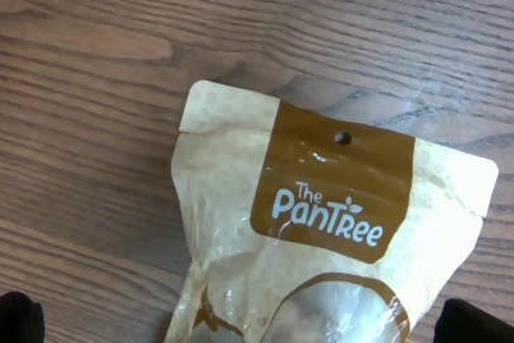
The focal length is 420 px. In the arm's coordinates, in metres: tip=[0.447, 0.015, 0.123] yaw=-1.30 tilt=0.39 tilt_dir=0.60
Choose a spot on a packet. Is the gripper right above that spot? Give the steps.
Packet: pixel (336, 207)
Going straight down, the gripper lands at: (259, 230)
Error right in the image ≈ 0.034 m
Error up in the image ≈ 0.009 m
Image right, in the arm's axes = (cos(yaw), sin(yaw)) = (cos(-1.30), sin(-1.30)) = (0.267, -0.964)
Image up, in the arm's axes = (-sin(yaw), cos(yaw)) = (0.964, 0.267)
Move = error right · image right + error up · image up = 0.034 · (0.267, -0.964) + 0.009 · (0.964, 0.267) = (0.018, -0.030) m
Target = tip + move = (0.447, 0.015) + (0.018, -0.030) = (0.465, -0.015) m
Length of the move = √(0.018² + (-0.030)²) = 0.035 m
Lined up (within 0.02 m)? 0.035 ≥ 0.02, so no
